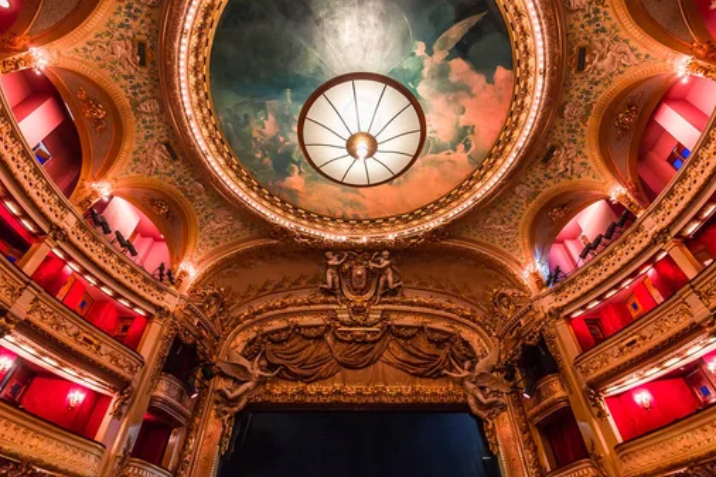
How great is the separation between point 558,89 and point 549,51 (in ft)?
3.55

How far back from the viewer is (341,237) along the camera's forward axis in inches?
518

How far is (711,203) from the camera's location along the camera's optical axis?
7.57m

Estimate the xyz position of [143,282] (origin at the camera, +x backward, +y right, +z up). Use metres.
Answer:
(-10.23, -5.93, -1.21)

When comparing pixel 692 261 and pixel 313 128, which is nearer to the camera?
pixel 692 261

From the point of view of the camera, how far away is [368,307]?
1350 cm

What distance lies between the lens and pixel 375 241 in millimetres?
13160

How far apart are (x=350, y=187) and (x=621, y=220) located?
26.0 feet

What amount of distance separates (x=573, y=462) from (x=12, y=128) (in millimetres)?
13936

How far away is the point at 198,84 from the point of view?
9.88 m

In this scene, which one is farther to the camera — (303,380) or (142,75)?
(303,380)

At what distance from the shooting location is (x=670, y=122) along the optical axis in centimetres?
954

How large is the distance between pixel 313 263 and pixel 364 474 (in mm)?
7833

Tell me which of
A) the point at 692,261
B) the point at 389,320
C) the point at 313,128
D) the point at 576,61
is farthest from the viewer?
the point at 389,320

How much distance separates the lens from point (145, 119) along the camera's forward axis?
1011cm

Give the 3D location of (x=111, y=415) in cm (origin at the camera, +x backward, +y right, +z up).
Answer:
(-873, -581, -416)

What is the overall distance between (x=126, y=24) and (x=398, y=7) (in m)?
6.52

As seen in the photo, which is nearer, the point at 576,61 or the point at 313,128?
the point at 576,61

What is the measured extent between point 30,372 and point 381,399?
29.7ft

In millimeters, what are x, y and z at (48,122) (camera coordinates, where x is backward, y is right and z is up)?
(-9349, -7837, 2939)

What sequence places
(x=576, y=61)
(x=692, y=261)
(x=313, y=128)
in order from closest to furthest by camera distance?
(x=692, y=261) < (x=576, y=61) < (x=313, y=128)

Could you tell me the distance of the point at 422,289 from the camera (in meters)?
14.3

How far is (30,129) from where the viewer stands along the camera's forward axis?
886cm
